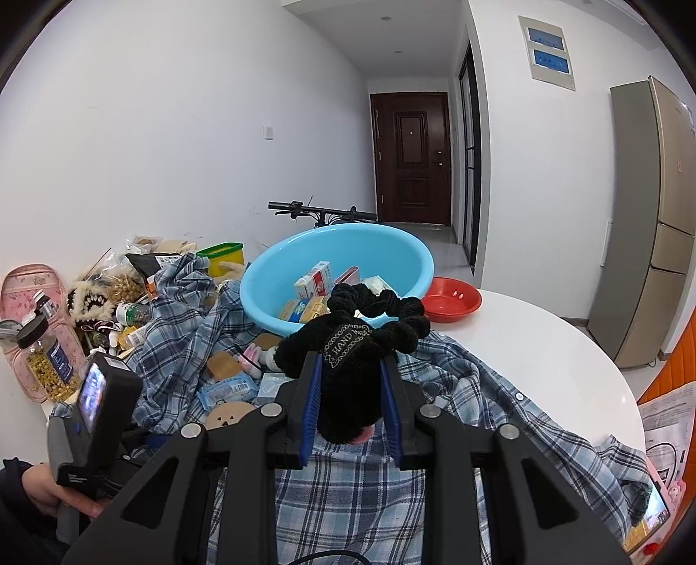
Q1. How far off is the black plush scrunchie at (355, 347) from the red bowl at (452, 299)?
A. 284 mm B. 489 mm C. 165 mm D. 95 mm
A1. B

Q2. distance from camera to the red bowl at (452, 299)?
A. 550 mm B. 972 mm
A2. A

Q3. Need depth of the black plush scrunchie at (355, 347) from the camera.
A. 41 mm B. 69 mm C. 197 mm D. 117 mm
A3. D

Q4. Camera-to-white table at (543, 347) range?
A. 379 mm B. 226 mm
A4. A

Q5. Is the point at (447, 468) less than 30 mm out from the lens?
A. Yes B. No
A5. B

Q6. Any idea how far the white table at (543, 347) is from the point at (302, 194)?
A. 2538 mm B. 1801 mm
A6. B

